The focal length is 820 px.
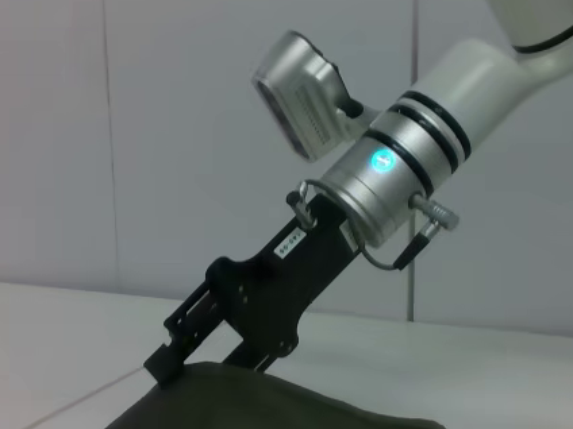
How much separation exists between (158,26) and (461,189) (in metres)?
0.389

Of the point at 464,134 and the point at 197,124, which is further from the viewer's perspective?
the point at 197,124

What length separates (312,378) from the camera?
0.708 meters

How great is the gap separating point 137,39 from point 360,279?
1.244 ft

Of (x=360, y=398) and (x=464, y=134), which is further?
(x=360, y=398)

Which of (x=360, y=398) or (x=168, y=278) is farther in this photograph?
(x=168, y=278)

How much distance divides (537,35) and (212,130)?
1.615ft

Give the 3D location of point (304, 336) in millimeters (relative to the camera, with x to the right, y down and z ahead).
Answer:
(19, 125, 835)

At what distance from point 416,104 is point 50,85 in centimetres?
62.2

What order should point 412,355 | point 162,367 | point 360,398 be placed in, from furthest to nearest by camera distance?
point 412,355 → point 360,398 → point 162,367

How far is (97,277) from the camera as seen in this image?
1.030 m

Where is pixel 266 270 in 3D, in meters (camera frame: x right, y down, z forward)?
(-0.012, 0.035, 0.507)

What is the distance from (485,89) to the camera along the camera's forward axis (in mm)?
519

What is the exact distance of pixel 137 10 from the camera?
954 mm

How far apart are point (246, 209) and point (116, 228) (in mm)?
177

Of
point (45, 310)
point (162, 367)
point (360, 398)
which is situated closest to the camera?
point (162, 367)

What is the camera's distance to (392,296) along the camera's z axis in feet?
2.929

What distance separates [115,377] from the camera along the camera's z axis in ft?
2.329

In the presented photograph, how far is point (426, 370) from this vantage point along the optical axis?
726 millimetres

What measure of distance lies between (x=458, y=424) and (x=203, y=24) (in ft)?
1.759

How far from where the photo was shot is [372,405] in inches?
25.40

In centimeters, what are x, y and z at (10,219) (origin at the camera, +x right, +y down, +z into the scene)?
(-35.9, 0.6, 106.2)

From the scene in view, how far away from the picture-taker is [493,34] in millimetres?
818
